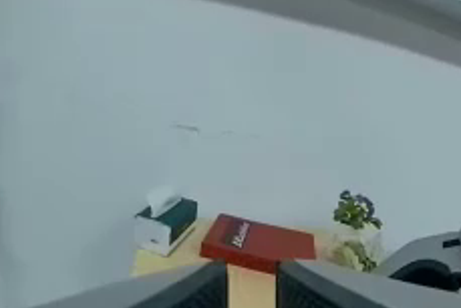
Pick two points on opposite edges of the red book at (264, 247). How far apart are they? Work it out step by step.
Real span ≈ 24.3 cm
Opposite edges: (207, 235), (315, 258)
Span in pixels = sqrt((315 - 207)^2 + (258 - 235)^2) = 110 px
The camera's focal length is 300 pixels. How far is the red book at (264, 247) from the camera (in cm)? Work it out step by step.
Depth = focal length * real span / span in pixels = 300 * 24.3 / 110 = 66.3 cm
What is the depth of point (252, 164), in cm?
82.1
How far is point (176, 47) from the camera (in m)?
0.743
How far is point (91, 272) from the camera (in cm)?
76.2
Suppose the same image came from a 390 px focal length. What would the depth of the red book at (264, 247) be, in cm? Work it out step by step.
Depth = focal length * real span / span in pixels = 390 * 24.3 / 110 = 86.2 cm
